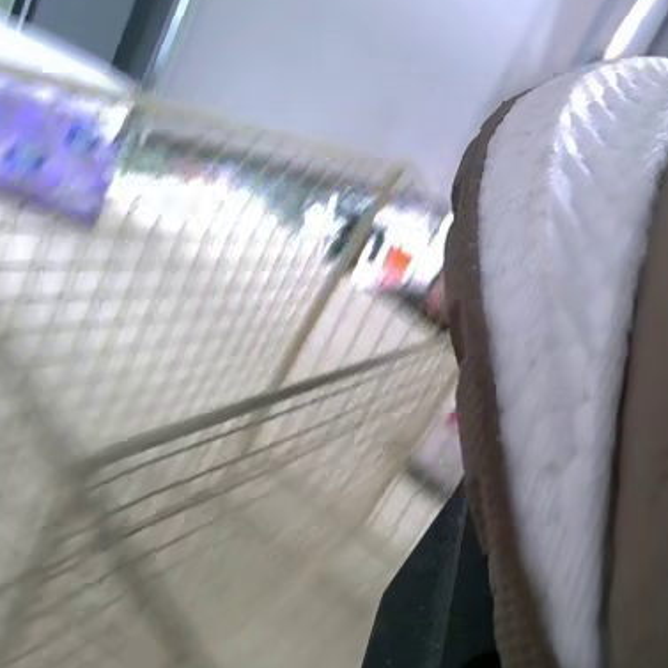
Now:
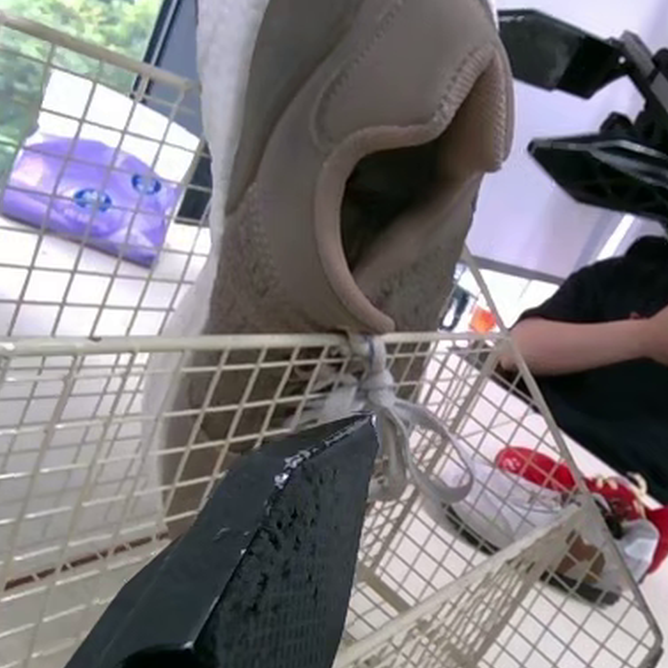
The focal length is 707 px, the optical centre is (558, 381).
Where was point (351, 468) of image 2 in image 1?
on the gripper
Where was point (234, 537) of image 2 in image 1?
on the gripper
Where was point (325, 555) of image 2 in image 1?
on the gripper
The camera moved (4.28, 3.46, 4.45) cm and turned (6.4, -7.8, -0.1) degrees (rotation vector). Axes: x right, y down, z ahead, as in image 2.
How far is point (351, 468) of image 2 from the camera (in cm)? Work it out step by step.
Same point in image 1: it moves with the camera, so can't triangulate
Depth ≈ 9.1 cm
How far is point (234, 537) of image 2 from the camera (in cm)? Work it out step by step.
Same point in image 1: it moves with the camera, so can't triangulate
Depth ≈ 6.3 cm
